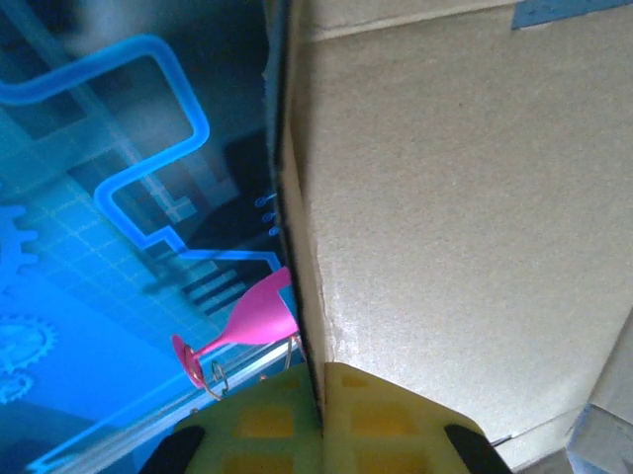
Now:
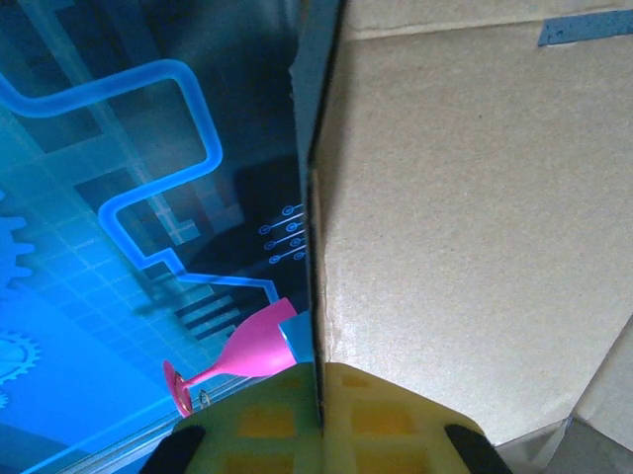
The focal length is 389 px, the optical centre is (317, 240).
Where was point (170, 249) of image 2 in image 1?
[169, 227]
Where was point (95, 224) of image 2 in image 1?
[92, 207]
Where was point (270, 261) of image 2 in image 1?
[270, 233]
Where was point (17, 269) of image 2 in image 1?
[23, 255]
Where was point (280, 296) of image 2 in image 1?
[282, 266]
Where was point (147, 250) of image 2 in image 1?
[147, 229]
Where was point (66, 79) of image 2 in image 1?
[43, 63]
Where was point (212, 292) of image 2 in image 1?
[215, 267]
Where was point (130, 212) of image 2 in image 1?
[124, 193]
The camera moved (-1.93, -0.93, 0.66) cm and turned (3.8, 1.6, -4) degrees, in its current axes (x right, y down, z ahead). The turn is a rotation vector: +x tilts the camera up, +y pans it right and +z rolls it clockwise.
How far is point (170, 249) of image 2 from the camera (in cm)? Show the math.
In image 1: (169, 227)
Lens distortion: small
With the camera's turn undone = (169, 227) rotated by (-3.8, -1.6, 4) degrees = (157, 242)
Parallax in x = 157 - 170 = -13 px
Pixels from centre = 157 - 317 = -160 px
Depth = (focal length * move right - pixels from centre * move ahead) / parallax = (389 * (-1.93) - (-160) * 0.66) / (-13) = (-750.77 - (-105.6)) / (-13) = -645.17 / (-13) = 49.6 cm
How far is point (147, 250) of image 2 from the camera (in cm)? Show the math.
In image 1: (147, 229)
Lens distortion: small
With the camera's turn undone = (147, 229) rotated by (-3.8, -1.6, 4) degrees = (134, 242)
Parallax in x = 134 - 147 = -13 px
Pixels from centre = 134 - 317 = -183 px
Depth = (focal length * move right - pixels from centre * move ahead) / parallax = (389 * (-1.93) - (-183) * 0.66) / (-13) = (-750.77 - (-120.78)) / (-13) = -629.99 / (-13) = 48.5 cm
